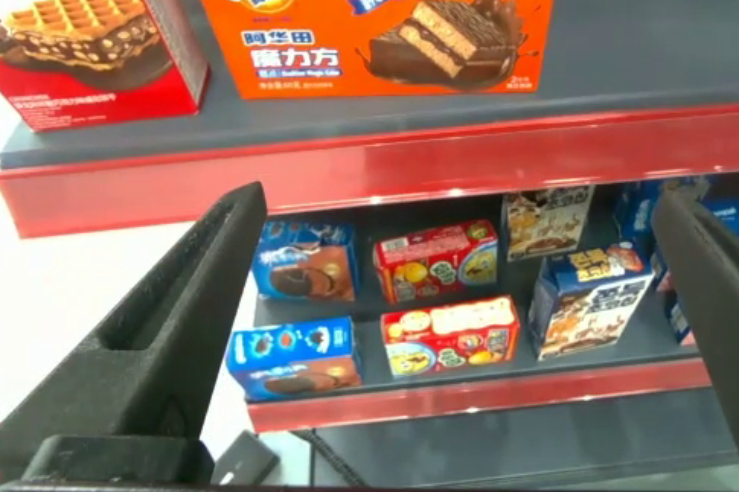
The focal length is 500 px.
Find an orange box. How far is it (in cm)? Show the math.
Location: (374, 22)
Edge pixels: (212, 25), (547, 25)
Size in the image = 547 - 212 = 335 px
Real size ≈ 16.8 cm
Distance = focal length * real size / size in the image = 500 * 16.8 / 335 = 25.1 cm
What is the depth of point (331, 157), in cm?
27.1
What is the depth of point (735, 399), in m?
0.09
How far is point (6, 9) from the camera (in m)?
0.23
